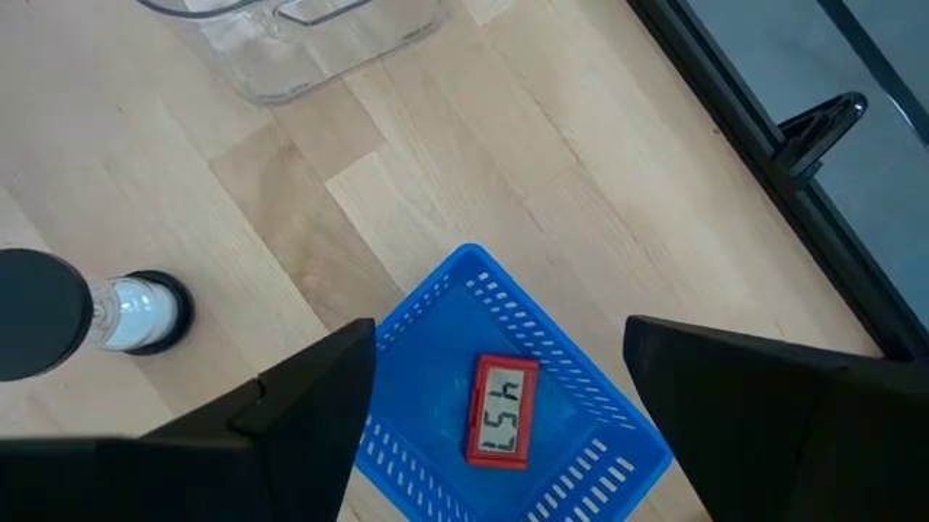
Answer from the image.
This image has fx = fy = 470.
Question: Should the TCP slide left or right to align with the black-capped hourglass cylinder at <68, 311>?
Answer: left

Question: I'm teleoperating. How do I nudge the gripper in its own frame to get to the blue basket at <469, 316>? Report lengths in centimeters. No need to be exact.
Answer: left: 1 cm / down: 8 cm / forward: 16 cm

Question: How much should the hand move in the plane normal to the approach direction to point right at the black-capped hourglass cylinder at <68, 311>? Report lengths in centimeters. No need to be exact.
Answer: left: 15 cm / down: 2 cm

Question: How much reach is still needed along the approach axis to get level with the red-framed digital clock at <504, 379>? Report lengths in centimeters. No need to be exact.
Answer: 13 cm

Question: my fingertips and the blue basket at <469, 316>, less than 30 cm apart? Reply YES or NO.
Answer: YES

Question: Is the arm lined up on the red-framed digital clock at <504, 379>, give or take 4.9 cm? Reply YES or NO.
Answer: NO

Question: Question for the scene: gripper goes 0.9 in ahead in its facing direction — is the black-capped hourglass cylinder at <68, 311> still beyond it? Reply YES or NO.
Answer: YES

